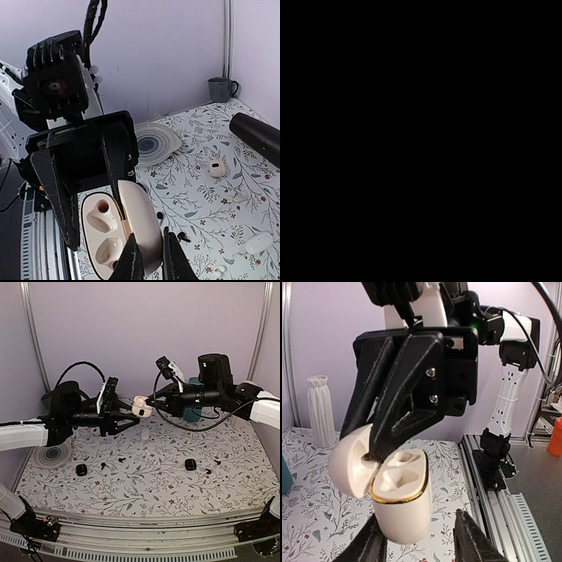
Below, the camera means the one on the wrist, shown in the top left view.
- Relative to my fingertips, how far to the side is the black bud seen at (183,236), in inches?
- Right: 2.9 in.
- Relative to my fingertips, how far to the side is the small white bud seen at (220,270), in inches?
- Right: 5.6 in.
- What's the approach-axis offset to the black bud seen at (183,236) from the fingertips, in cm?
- 20.6 cm.
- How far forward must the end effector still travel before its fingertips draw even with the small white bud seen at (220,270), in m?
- 0.121 m.
